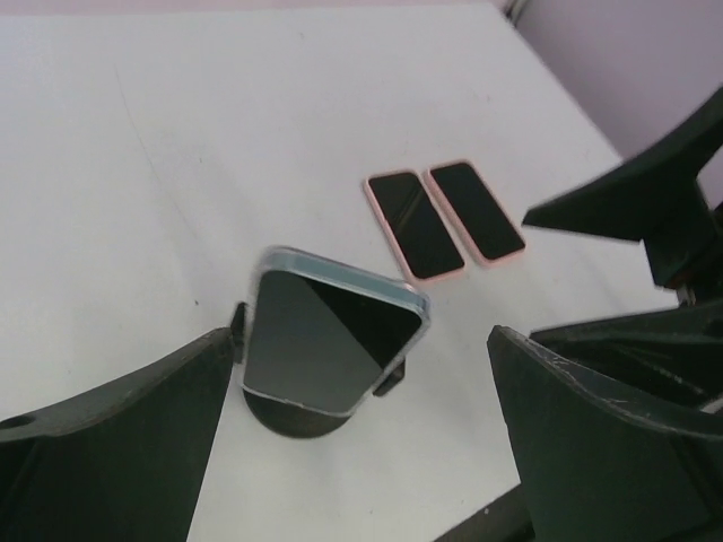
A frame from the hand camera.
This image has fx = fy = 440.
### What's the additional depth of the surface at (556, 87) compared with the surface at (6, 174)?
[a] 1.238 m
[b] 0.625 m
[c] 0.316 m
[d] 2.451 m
[c]

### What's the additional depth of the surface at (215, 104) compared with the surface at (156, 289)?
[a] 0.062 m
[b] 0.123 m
[b]

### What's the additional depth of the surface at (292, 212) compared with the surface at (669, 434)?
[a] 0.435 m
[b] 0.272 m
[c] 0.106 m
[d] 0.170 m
[a]

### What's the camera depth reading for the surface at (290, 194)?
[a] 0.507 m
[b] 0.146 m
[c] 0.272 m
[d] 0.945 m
[a]

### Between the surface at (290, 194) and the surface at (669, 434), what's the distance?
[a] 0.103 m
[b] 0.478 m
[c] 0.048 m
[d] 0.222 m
[b]

